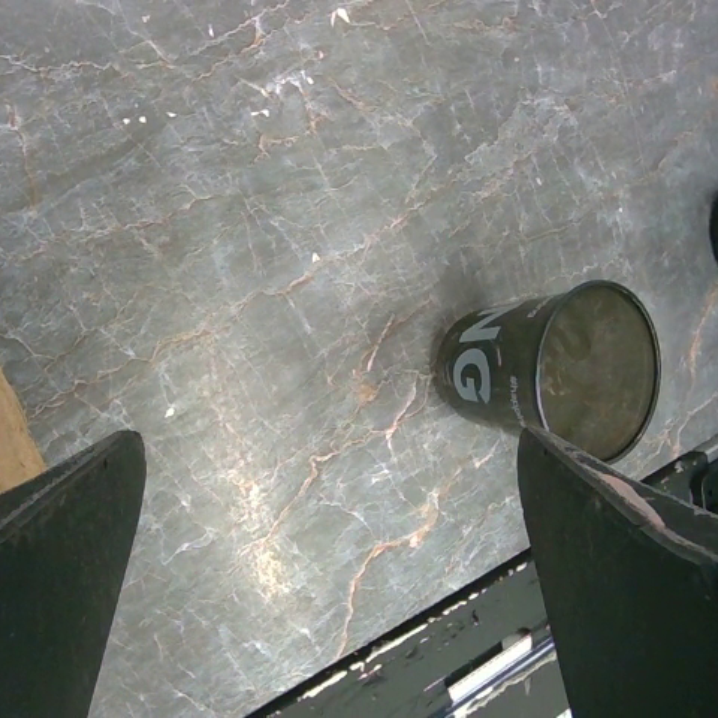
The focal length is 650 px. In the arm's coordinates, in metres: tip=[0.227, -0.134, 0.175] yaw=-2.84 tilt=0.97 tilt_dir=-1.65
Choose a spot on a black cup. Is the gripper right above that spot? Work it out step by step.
Black cup: at (548, 362)
Where the gripper would land: (157, 400)
Error right in the picture: about 0.152 m
Error up in the picture: about 0.016 m
Picture right, in the arm's axes = (cos(yaw), sin(yaw)) = (cos(-2.84), sin(-2.84)) = (-0.955, -0.297)
Picture up, in the arm's axes = (-sin(yaw), cos(yaw)) = (0.297, -0.955)
Move = error right * picture right + error up * picture up = 0.152 * (-0.955, -0.297) + 0.016 * (0.297, -0.955) = (-0.140, -0.060) m
Target = tip + move = (0.227, -0.134) + (-0.140, -0.060) = (0.087, -0.194) m
Distance to move = sqrt((-0.140)^2 + (-0.060)^2) = 0.152 m
Lined up (within 0.02 m)? 0.152 >= 0.02, so no
